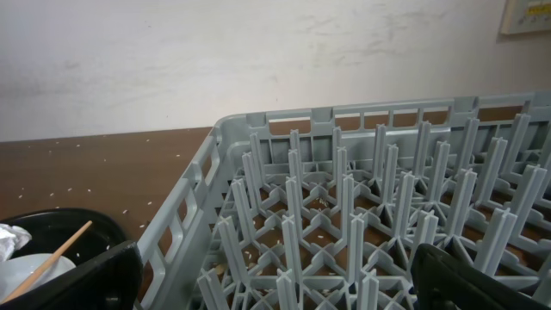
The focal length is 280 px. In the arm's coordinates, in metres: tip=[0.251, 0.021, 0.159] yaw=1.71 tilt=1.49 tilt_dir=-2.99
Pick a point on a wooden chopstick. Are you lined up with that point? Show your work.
Wooden chopstick: pixel (70, 241)
Where the gripper would land if lowered straight down: below the picture
Offset right in the picture ≈ -0.272 m
Offset up in the picture ≈ 0.175 m
Picture right, in the arm's axes = (cos(yaw), sin(yaw)) = (cos(1.71), sin(1.71)) = (-0.139, 0.990)
Picture up, in the arm's axes = (-sin(yaw), cos(yaw)) = (-0.990, -0.139)
Move = offset right × picture right + offset up × picture up = -0.272 × (-0.139, 0.990) + 0.175 × (-0.990, -0.139) = (-0.135, -0.294) m
Goal = tip + move = (0.251, 0.021) + (-0.135, -0.294) = (0.116, -0.273) m
Length of the move = √((-0.135)² + (-0.294)²) = 0.324 m
Lined up (within 0.02 m)? 0.324 ≥ 0.02, so no
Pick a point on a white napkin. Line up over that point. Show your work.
White napkin: pixel (15, 237)
Where the gripper would land if lowered straight down: below the picture
Offset right in the picture ≈ -0.349 m
Offset up in the picture ≈ 0.184 m
Picture right, in the arm's axes = (cos(yaw), sin(yaw)) = (cos(1.71), sin(1.71)) = (-0.139, 0.990)
Picture up, in the arm's axes = (-sin(yaw), cos(yaw)) = (-0.990, -0.139)
Move = offset right × picture right + offset up × picture up = -0.349 × (-0.139, 0.990) + 0.184 × (-0.990, -0.139) = (-0.134, -0.371) m
Goal = tip + move = (0.251, 0.021) + (-0.134, -0.371) = (0.117, -0.350) m
Length of the move = √((-0.134)² + (-0.371)²) = 0.394 m
Lined up before the move (within 0.02 m)? 0.394 ≥ 0.02, so no
